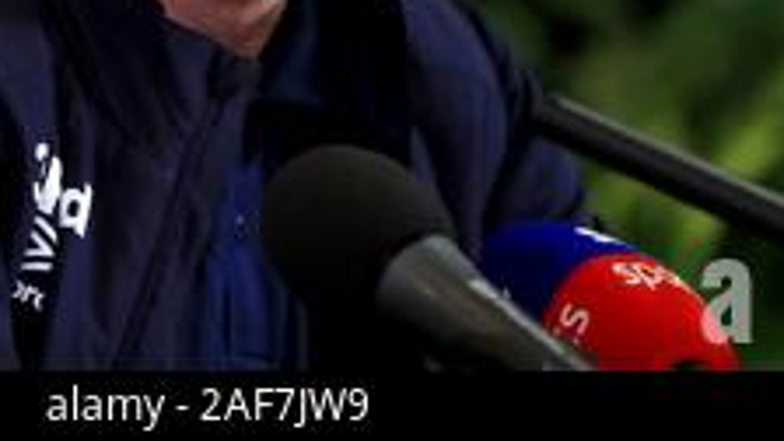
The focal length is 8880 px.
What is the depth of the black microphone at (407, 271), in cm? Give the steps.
Edges: (271, 179), (592, 370)
Actual span across the line of sight ≈ 13.2 cm
Apparent span = √((592 − 271)² + (370 − 179)²) = 374 px
Distance = focal length × actual span / apparent span = 8880 × 13.2 / 374 = 313.4 cm
